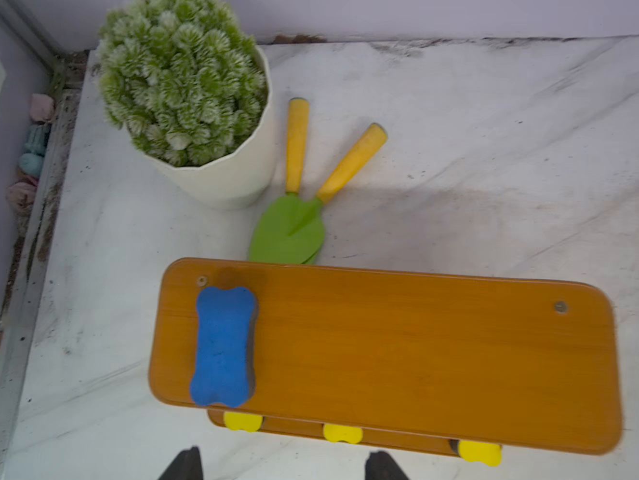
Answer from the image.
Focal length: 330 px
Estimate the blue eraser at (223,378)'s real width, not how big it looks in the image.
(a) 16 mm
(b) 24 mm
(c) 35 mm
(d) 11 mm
c
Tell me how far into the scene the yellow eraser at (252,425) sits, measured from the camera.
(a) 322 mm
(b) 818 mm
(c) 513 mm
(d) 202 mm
a
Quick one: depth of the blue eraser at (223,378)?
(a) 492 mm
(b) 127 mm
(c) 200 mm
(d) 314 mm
c
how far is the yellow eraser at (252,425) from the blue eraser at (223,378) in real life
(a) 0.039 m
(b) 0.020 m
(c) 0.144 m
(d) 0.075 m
c
